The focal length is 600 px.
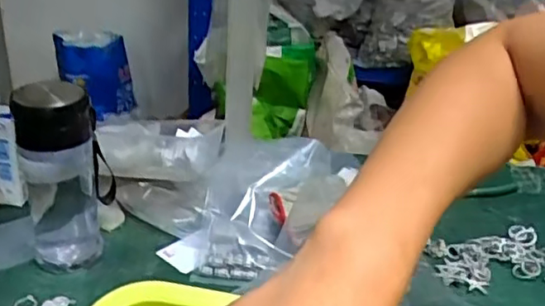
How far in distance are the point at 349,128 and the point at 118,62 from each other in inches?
36.17

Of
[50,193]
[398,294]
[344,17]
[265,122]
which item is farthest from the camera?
[344,17]

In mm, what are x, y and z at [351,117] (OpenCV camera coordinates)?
(220, -98, 1674)

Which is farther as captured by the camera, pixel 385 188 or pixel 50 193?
pixel 50 193

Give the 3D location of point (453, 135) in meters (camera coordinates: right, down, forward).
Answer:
(0.099, -0.010, 0.325)

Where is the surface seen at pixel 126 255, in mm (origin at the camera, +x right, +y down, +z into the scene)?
(-156, 109, 640)

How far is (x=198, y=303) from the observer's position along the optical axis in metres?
0.30

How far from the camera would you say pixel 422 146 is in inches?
12.35

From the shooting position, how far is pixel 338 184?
72.0cm

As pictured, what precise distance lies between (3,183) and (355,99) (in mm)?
1124

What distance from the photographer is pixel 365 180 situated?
0.29m

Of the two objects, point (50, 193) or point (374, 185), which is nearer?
point (374, 185)

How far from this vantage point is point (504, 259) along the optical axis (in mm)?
647

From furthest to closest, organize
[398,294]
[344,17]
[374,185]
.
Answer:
[344,17], [374,185], [398,294]

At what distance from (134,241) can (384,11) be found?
1443mm

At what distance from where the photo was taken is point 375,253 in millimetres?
262

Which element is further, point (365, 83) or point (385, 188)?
point (365, 83)

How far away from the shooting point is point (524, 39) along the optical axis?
1.144 feet

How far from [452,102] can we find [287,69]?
1414 millimetres

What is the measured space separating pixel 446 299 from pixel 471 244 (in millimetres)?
98

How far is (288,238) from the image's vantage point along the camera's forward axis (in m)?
0.63

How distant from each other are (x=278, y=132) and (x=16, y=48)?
1.30 m

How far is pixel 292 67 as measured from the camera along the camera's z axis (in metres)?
1.72
